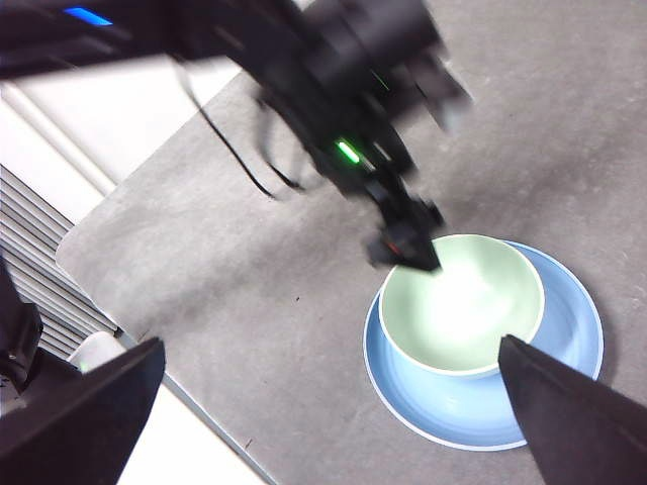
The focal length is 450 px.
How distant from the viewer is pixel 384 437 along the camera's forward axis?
1.307 ft

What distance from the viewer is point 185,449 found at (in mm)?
455

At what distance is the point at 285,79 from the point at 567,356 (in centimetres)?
31.5

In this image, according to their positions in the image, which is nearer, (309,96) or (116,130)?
(309,96)

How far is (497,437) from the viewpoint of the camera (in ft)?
1.17

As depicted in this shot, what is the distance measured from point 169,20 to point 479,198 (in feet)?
1.23

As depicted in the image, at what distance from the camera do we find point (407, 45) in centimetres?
25.2

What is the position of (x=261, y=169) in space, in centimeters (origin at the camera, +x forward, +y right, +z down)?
(69.5, -10.7, -11.0)

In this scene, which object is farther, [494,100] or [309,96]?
[494,100]

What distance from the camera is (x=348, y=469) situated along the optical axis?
39.3cm

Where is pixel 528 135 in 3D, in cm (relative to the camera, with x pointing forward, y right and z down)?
(54.3, 23.3, -12.5)

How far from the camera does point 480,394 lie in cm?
38.8

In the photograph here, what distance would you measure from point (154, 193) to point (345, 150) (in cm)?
56.2

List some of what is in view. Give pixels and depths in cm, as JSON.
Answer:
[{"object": "pale green ridged bowl", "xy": [462, 301], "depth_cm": 44.5}]

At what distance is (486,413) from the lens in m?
0.38

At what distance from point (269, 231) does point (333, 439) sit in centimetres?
28.3

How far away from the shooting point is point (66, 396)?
0.09m

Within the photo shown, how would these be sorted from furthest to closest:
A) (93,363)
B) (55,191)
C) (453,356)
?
(55,191)
(93,363)
(453,356)
